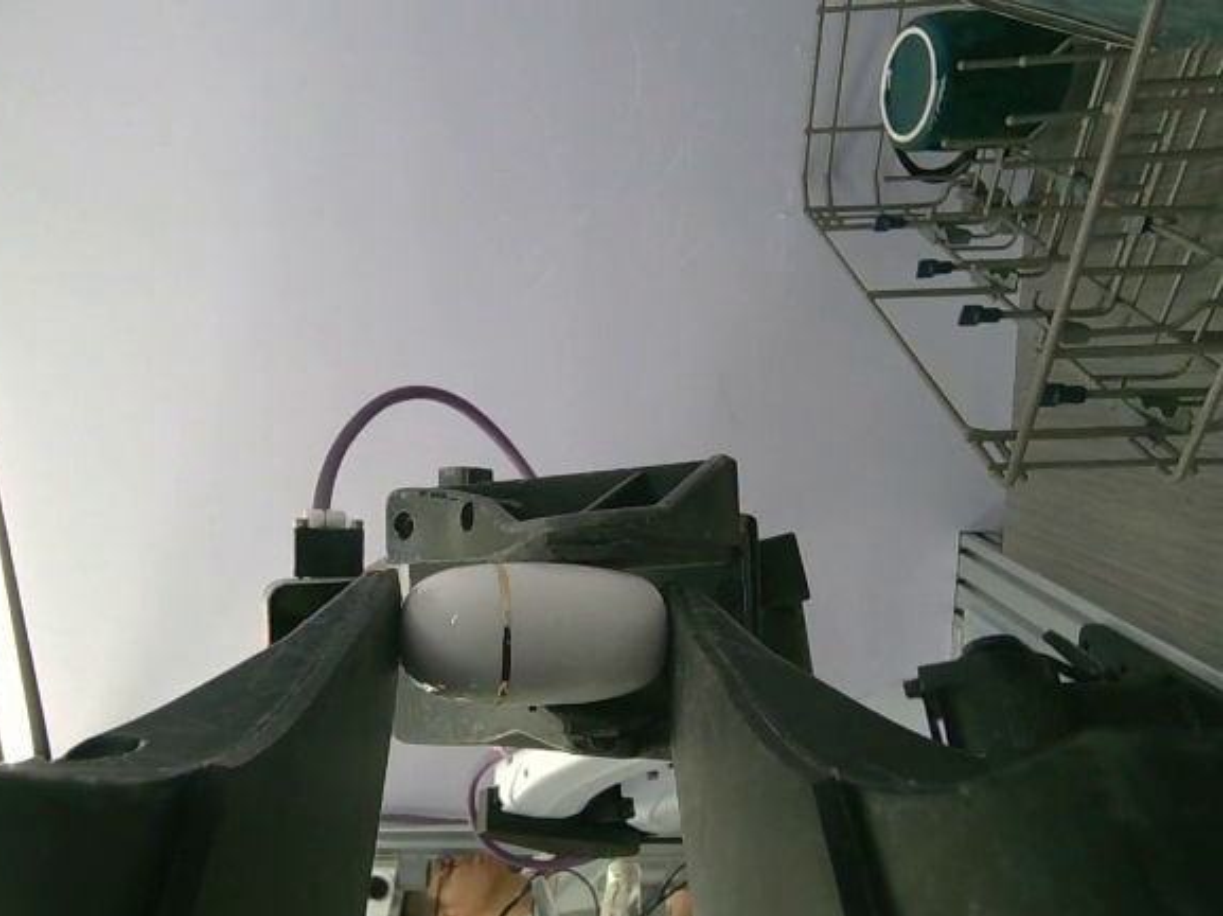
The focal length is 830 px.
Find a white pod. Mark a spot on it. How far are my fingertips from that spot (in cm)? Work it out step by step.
Where the fingertips would meet: pixel (532, 608), depth ≈ 14.9 cm
White pod: pixel (528, 635), depth ≈ 12.4 cm
Ahead = object depth - fingertip depth = 12.4 - 14.9 = -2.5 cm
Right of the fingertips ≈ 0.0 cm
Down from the fingertips ≈ 0.1 cm
Straight-line distance = √(ahead² + right² + down²) = √((-2.5)² + 0.0² + 0.1²) = 2.5 cm
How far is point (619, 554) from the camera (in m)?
0.142
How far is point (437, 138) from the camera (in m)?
0.715
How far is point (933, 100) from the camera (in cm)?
51.4
